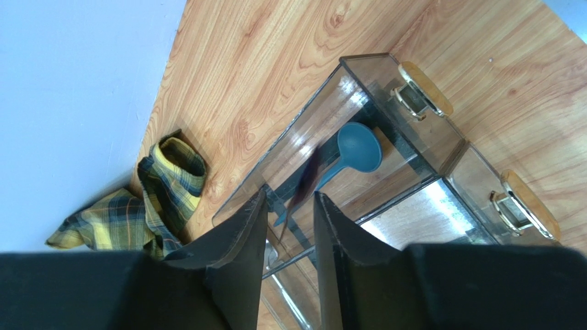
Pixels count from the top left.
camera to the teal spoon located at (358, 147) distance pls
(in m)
~0.223 meters

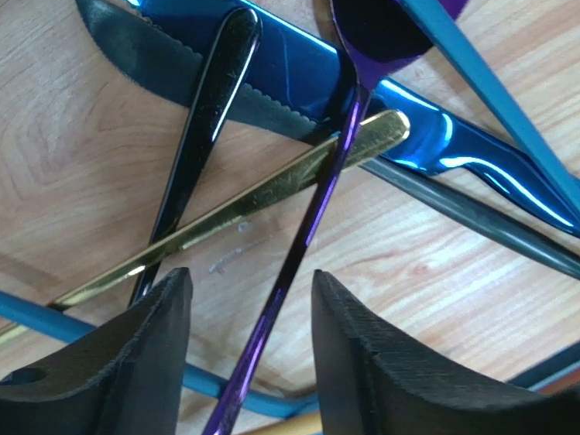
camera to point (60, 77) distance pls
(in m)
~0.124 meters

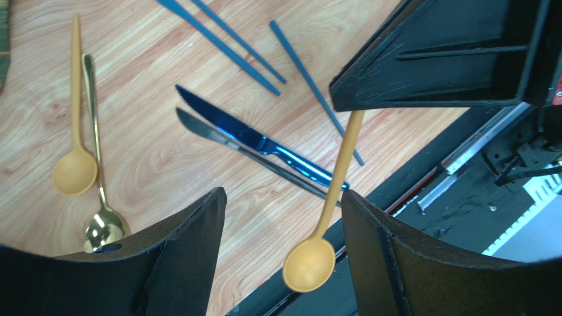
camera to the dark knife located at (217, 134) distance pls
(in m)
~0.304 meters

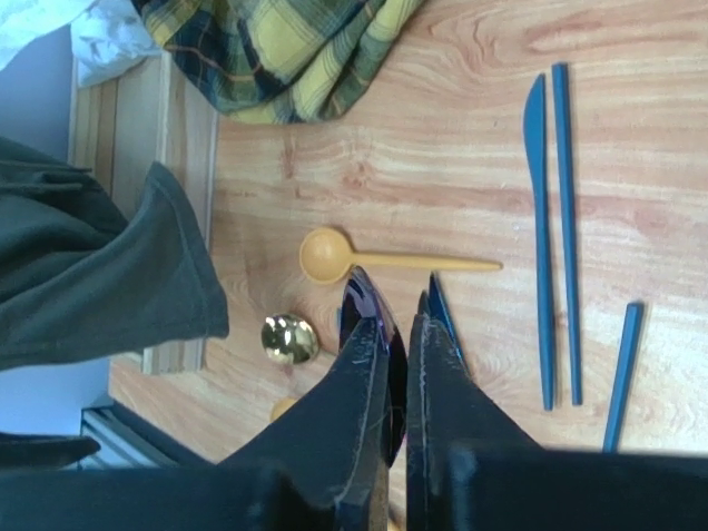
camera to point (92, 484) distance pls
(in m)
~0.035 meters

